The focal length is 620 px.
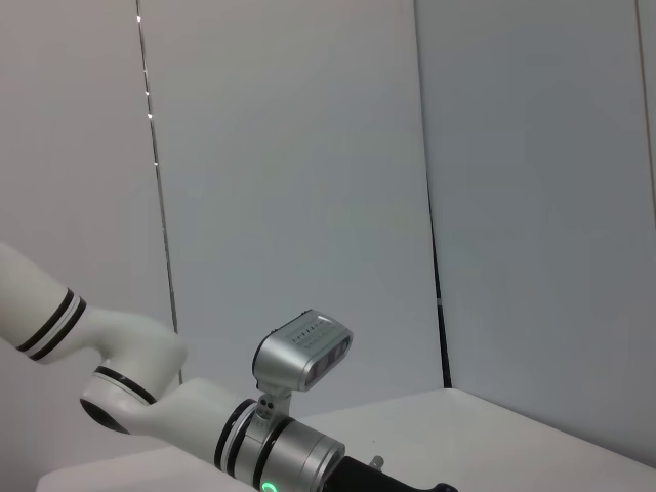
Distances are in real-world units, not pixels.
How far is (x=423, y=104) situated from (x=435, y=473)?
540 mm

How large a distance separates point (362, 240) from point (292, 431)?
0.50m

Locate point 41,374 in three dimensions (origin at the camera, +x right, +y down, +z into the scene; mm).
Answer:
(-362, 157, 774)

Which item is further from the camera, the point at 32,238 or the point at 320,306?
the point at 320,306

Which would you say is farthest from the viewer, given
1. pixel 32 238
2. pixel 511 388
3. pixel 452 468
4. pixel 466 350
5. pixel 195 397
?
pixel 466 350

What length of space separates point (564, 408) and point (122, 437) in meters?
0.56

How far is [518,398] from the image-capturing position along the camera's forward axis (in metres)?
0.84

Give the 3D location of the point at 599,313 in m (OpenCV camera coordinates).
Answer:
(0.290, 0.072, 0.686)

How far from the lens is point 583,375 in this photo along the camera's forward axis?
2.370 feet

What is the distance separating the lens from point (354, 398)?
0.93 meters

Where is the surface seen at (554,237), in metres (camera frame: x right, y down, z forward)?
(0.257, -0.012, 0.733)

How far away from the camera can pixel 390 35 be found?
0.93 m

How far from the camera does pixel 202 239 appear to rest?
0.84 metres

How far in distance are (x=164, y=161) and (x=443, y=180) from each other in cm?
40.3

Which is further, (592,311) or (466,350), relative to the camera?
(466,350)

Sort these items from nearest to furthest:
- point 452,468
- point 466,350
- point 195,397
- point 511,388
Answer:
1. point 195,397
2. point 452,468
3. point 511,388
4. point 466,350

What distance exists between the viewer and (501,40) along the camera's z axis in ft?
2.53

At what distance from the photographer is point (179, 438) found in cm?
46.6

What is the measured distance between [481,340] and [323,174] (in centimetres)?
33.2

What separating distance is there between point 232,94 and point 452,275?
16.45 inches

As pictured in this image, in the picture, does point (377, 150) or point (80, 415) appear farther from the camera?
point (377, 150)

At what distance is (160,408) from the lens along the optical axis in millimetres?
473

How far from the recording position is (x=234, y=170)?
0.85 m
